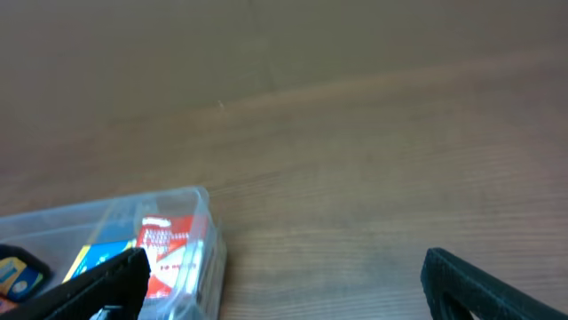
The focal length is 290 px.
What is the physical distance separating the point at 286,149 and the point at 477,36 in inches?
17.18

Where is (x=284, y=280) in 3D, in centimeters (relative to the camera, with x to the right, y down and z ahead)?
(0.3, 13.3, 31.5)

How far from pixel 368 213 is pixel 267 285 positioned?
0.482ft

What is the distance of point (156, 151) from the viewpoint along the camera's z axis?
58.1 centimetres

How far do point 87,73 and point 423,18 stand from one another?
2.333 ft

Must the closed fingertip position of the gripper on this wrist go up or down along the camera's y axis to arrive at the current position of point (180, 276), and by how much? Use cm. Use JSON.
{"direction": "down", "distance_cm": 7.2}

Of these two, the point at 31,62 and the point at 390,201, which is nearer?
the point at 390,201

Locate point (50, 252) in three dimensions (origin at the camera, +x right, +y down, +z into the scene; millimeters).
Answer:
(-312, 126, 385)

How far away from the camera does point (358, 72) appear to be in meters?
0.611

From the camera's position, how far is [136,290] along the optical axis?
89 millimetres

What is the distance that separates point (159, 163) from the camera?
54.5 centimetres

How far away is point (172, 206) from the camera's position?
32.7 cm

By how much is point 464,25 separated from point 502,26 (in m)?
0.070

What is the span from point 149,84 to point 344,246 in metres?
0.562

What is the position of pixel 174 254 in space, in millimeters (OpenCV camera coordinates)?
(-106, 95, 285)

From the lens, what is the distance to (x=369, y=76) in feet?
1.990

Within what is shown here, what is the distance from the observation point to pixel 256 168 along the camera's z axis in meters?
0.467

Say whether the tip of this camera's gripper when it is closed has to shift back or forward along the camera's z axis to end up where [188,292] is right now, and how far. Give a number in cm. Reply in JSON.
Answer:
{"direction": "forward", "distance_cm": 15.8}

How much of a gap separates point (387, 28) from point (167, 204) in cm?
50.1

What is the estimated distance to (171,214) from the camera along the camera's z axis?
328 millimetres

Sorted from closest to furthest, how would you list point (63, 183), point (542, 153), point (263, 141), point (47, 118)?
point (542, 153) → point (263, 141) → point (63, 183) → point (47, 118)

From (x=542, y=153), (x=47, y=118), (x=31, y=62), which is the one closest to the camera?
(x=542, y=153)

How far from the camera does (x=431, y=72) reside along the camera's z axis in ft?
1.833

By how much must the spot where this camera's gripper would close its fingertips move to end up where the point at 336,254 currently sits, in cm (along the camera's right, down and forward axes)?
(6.2, 7.3, 22.8)

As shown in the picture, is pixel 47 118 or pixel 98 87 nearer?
pixel 98 87

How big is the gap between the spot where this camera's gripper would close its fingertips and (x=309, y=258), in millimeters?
248
